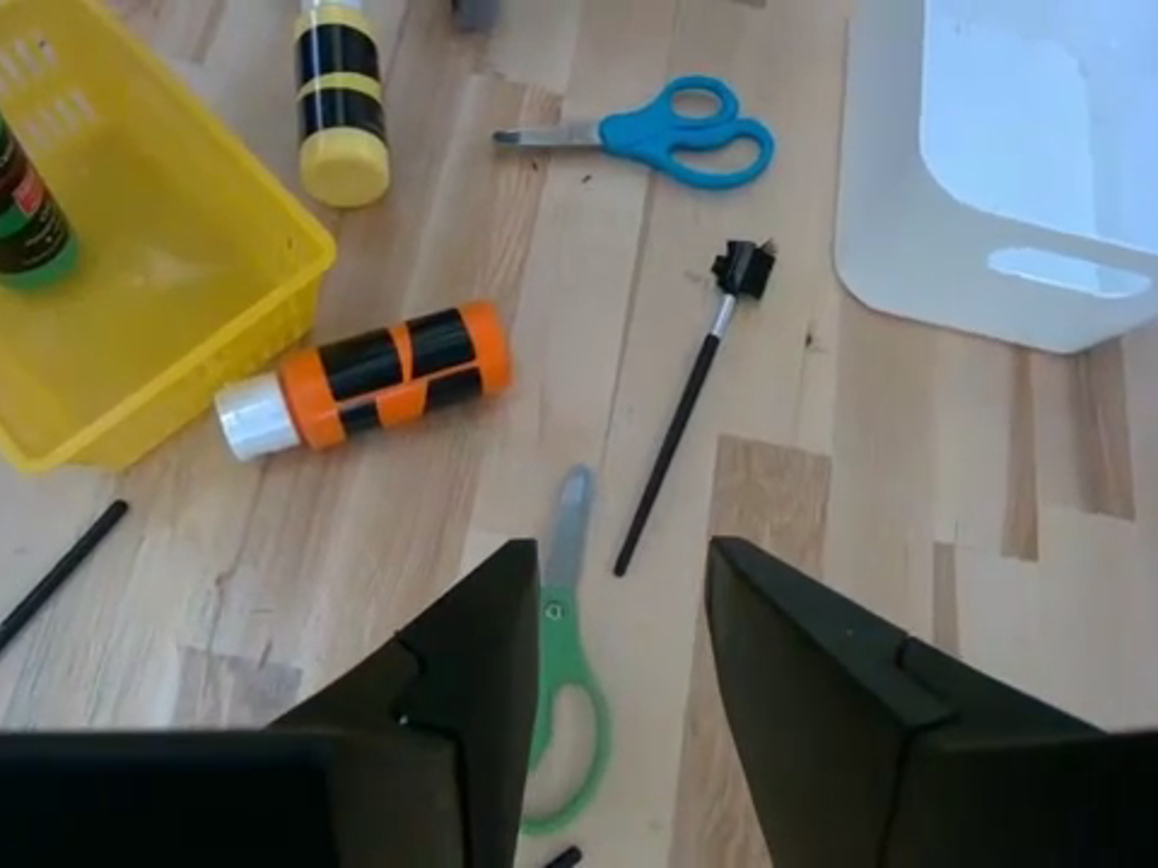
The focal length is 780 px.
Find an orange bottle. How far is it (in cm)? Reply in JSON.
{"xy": [360, 384], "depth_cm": 26.1}
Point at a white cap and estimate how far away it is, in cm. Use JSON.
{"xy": [249, 401], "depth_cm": 25.7}
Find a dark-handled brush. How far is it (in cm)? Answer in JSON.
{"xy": [741, 268], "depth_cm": 32.6}
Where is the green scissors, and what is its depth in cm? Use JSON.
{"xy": [565, 666], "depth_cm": 26.9}
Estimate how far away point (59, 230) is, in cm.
27.1
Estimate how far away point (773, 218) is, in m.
0.342
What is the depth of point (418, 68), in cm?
34.5
